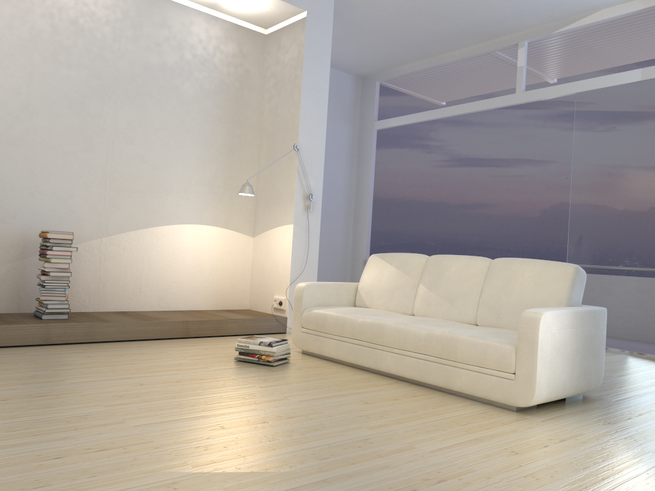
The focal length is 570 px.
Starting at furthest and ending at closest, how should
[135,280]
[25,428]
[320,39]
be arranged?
1. [320,39]
2. [135,280]
3. [25,428]

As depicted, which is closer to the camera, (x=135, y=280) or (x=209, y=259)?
(x=135, y=280)

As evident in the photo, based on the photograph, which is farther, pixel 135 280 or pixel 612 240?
pixel 612 240

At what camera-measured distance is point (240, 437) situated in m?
2.39

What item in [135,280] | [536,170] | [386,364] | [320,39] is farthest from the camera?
[536,170]

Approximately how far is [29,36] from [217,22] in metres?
1.83

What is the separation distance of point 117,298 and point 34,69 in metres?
2.08

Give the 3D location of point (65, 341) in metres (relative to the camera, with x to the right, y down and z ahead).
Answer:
(-1.98, 0.72, 4.28)

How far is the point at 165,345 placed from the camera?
14.8ft

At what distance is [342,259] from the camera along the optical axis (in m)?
8.64

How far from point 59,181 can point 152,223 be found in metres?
0.90

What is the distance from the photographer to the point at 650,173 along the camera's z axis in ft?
18.3

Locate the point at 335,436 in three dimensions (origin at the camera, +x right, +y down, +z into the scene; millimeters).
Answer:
(35, 838, 2481)

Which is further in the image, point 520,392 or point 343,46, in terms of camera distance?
point 343,46

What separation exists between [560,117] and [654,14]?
5633 millimetres

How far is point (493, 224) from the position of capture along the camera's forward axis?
1149 cm

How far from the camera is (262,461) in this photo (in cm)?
213

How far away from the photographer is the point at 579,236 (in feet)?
20.0

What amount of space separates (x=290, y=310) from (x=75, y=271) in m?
2.01

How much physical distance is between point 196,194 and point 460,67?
4230 mm

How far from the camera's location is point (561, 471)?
2.22 m

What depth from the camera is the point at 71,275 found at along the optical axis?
497 centimetres

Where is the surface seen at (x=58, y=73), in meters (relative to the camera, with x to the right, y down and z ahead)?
(-2.30, -1.48, 4.86)
